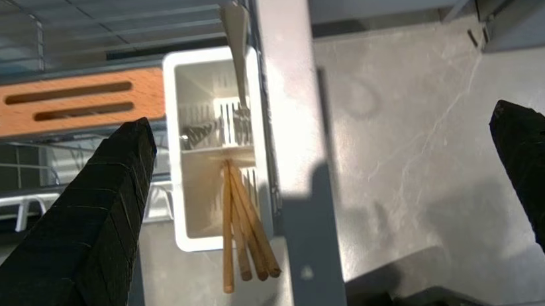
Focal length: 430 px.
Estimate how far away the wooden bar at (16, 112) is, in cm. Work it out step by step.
Real size ≈ 4.2 cm
Edge pixels: (13, 85), (19, 135)
Size in pixels = √((19 − 13)² + (135 − 85)²) = 50 px
Distance from the camera = focal length × real size ÷ size in pixels = 430 × 4.2 ÷ 50 = 36.1 cm
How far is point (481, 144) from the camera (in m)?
0.87
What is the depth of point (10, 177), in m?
0.65
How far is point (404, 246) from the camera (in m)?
0.87
